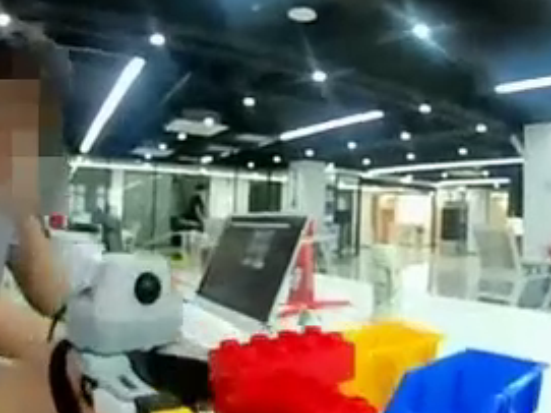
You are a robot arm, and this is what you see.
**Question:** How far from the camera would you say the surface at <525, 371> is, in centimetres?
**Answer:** around 40.6 cm

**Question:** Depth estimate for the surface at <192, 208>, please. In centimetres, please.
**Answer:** around 562.1 cm

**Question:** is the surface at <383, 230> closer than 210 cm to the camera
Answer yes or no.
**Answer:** no

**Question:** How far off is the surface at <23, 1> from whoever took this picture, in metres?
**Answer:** around 2.946 m

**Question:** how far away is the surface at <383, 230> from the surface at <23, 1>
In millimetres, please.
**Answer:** around 4679 mm

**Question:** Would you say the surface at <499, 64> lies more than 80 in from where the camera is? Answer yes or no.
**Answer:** yes

